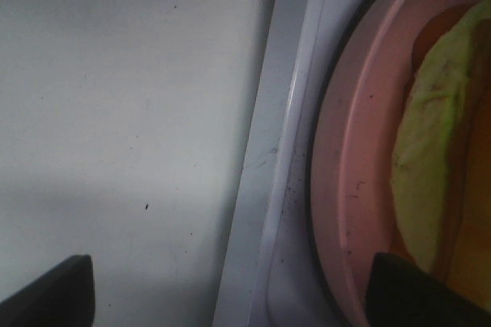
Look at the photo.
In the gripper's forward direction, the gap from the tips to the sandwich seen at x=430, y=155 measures 0.083 m.
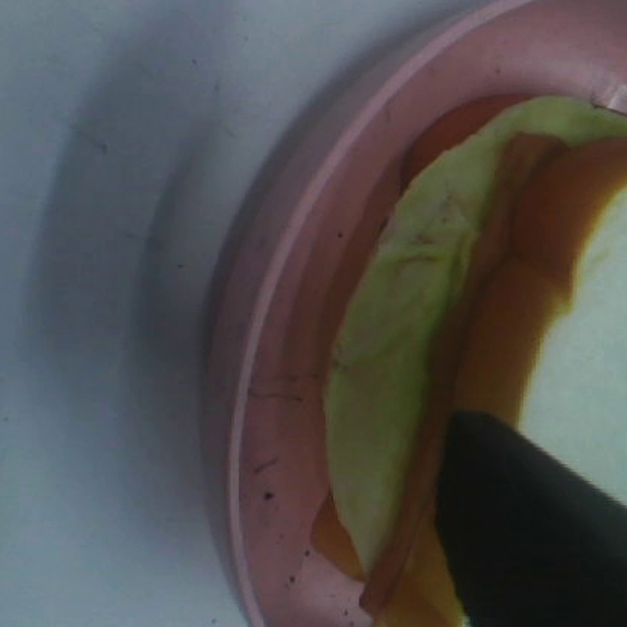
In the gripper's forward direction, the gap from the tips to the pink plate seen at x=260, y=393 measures 0.067 m.
